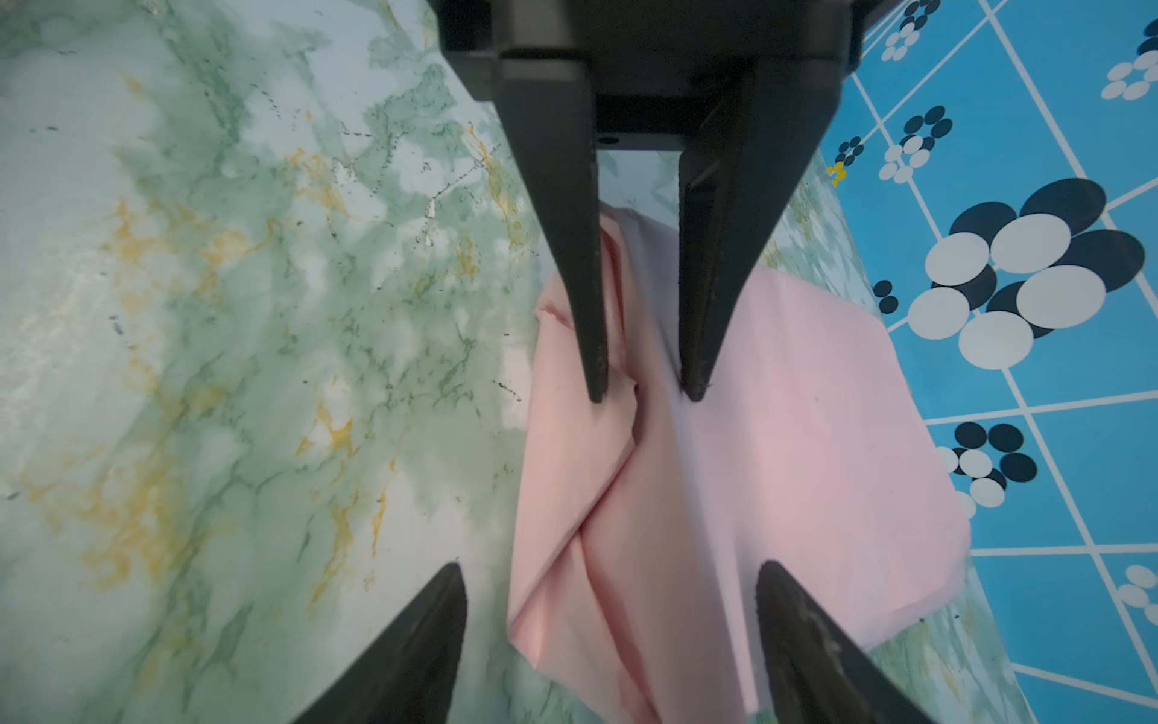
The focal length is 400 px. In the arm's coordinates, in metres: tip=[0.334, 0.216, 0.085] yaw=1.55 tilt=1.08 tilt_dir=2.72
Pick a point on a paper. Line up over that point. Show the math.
Paper: at (794, 471)
Where the gripper would land: (511, 583)
Error right in the image: about 0.081 m
Error up in the image: about 0.035 m
Image right, in the arm's axes = (cos(yaw), sin(yaw)) = (cos(1.55), sin(1.55)) = (0.021, 1.000)
Image up, in the arm's axes = (-sin(yaw), cos(yaw)) = (-1.000, 0.021)
Move = error right * image right + error up * image up = 0.081 * (0.021, 1.000) + 0.035 * (-1.000, 0.021) = (-0.033, 0.082) m
New position = tip + move = (0.334, 0.216) + (-0.033, 0.082) = (0.301, 0.298) m
Length of the move = sqrt((-0.033)^2 + 0.082^2) = 0.088 m
Lined up already (within 0.02 m)? 0.088 >= 0.02, so no
